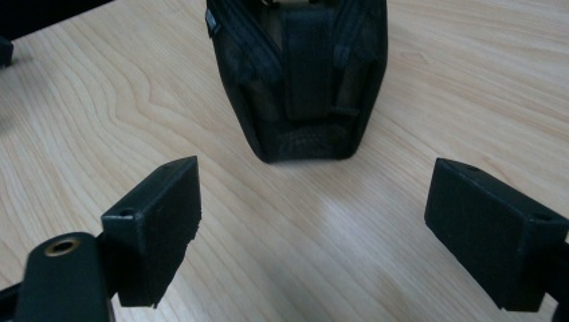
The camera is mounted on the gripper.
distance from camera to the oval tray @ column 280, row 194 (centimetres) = not visible
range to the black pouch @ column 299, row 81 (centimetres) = 11.8
